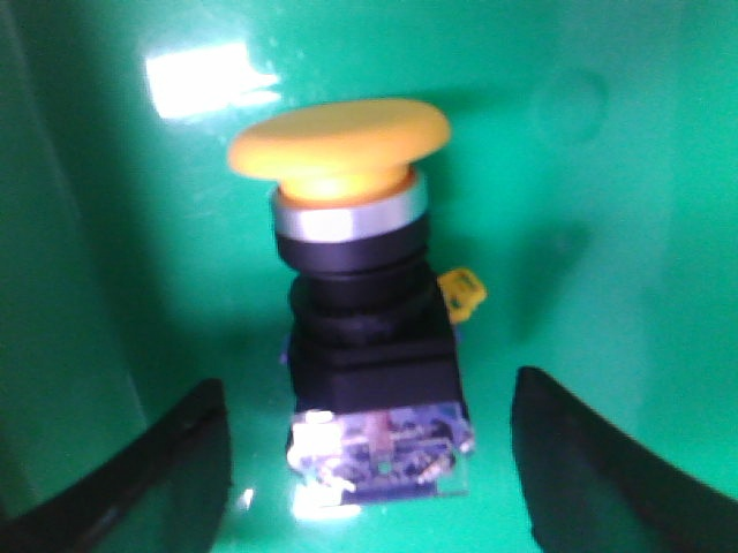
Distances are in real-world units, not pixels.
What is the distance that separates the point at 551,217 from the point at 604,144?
0.019 meters

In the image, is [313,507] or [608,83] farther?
[313,507]

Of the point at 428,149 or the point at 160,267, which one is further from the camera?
the point at 160,267

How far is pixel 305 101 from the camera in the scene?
0.380 ft

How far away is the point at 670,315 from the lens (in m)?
0.138

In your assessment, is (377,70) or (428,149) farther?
(377,70)

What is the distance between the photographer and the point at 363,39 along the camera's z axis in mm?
112

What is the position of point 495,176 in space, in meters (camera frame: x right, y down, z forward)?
(0.028, -0.019, 0.124)

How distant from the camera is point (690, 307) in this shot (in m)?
0.137

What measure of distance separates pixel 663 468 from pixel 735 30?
3.54 inches

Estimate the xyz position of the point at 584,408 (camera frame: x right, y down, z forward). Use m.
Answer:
(0.036, 0.024, 0.095)

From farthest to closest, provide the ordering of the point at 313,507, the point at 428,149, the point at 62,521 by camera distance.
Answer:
the point at 313,507
the point at 428,149
the point at 62,521

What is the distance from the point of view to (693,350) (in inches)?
5.58

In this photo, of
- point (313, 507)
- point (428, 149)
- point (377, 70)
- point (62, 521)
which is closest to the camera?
point (62, 521)

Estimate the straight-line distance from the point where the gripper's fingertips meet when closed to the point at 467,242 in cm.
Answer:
4.4

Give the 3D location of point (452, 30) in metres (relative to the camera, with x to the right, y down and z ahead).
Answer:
(0.017, -0.046, 0.113)

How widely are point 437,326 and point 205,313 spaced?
2.26 inches

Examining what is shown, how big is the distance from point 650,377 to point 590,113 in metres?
0.069

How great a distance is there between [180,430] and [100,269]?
53mm

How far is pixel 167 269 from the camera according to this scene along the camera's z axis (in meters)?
0.128

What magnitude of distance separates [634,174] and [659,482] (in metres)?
0.073

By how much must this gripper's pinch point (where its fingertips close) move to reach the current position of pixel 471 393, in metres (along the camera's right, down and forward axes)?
(0.024, 0.001, 0.027)

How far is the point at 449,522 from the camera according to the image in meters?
0.160

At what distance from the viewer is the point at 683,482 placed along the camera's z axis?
0.074 meters

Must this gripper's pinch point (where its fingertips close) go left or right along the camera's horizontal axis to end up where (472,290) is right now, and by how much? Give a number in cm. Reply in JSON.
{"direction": "right", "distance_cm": 1.9}

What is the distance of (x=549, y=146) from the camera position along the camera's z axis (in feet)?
0.400

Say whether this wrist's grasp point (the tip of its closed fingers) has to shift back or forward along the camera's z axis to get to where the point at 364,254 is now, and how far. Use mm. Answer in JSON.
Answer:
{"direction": "back", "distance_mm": 21}
